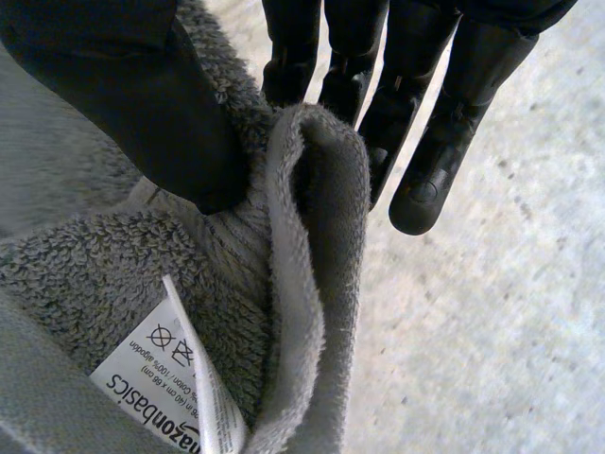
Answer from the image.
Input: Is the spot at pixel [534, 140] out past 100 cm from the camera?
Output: No
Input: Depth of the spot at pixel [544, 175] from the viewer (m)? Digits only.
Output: 0.591
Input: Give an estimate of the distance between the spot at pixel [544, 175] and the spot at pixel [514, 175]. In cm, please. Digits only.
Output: 5.2
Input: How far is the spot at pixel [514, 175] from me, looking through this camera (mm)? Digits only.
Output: 584
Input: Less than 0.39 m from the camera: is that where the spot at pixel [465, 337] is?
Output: No
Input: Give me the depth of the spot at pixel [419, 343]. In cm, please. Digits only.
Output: 50.1
